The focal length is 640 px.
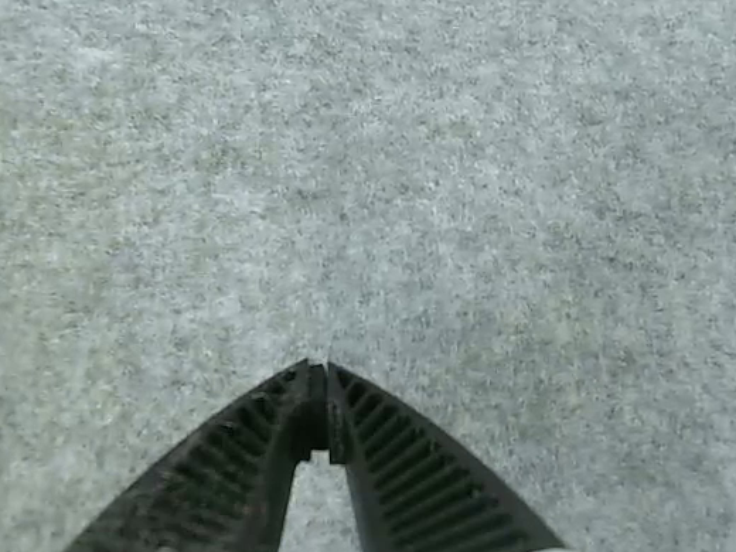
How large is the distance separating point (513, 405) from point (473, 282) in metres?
0.041

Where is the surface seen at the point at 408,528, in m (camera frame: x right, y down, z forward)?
(0.006, 0.036, 0.090)

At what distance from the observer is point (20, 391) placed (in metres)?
0.183

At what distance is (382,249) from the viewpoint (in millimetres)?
208

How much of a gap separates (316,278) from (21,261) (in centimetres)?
8.9

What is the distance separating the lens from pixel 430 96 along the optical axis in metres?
0.229

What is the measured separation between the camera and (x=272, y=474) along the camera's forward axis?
0.104 meters

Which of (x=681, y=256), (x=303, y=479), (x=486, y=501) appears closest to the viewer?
(x=486, y=501)

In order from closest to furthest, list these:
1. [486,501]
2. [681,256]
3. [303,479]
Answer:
[486,501]
[303,479]
[681,256]

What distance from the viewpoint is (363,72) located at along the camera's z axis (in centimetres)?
22.9

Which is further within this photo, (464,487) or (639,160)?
(639,160)

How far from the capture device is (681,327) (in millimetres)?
212

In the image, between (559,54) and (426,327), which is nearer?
(426,327)

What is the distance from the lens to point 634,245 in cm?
21.9

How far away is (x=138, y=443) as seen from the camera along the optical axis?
181 mm

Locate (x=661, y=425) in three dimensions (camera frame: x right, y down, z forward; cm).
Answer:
(9.1, 4.6, 20.1)

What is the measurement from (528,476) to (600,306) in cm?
6.0

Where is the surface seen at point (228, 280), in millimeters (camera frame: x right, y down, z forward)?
(-43, 2, 198)

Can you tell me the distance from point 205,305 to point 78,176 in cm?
5.9

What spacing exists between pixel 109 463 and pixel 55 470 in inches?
0.57

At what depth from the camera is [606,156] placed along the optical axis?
23.0cm

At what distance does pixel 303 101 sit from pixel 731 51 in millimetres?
166

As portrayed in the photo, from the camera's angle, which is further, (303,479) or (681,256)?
(681,256)
